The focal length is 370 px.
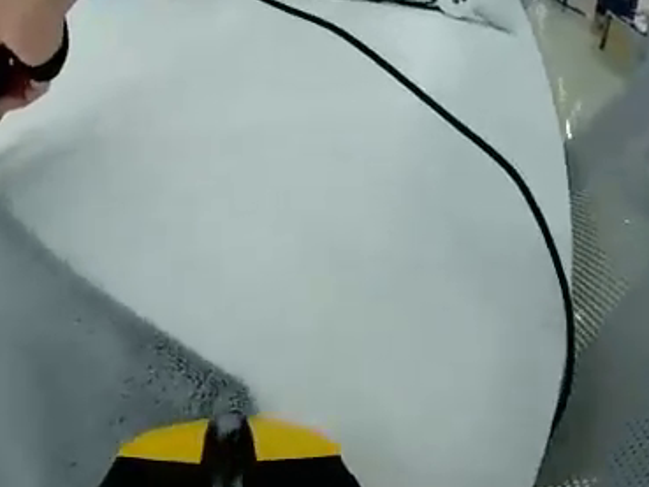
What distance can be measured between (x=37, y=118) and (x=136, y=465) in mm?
310

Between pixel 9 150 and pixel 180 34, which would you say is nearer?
pixel 9 150

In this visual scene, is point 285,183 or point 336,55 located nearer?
point 285,183

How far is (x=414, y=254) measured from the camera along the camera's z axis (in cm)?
17.7

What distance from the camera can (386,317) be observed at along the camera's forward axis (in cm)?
15.3

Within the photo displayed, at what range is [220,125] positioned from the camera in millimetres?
231

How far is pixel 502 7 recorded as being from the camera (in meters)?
0.64

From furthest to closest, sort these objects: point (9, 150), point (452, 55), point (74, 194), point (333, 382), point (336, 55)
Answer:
point (452, 55) → point (336, 55) → point (9, 150) → point (74, 194) → point (333, 382)

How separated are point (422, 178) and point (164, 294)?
15.5 centimetres

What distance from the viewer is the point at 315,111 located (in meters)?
0.25

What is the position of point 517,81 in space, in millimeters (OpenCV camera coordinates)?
(226, -176, 350)

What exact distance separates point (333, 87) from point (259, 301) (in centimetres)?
19.7

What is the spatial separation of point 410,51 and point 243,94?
0.665 feet

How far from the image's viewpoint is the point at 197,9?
0.43 m

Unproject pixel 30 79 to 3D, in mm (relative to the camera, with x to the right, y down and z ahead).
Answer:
(-179, -109, 165)

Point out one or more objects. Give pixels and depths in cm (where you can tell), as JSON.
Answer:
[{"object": "black cable", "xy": [479, 141]}, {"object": "white table", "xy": [275, 176], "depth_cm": 20.1}]

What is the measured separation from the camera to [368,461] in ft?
0.38

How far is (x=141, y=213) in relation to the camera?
0.18 m
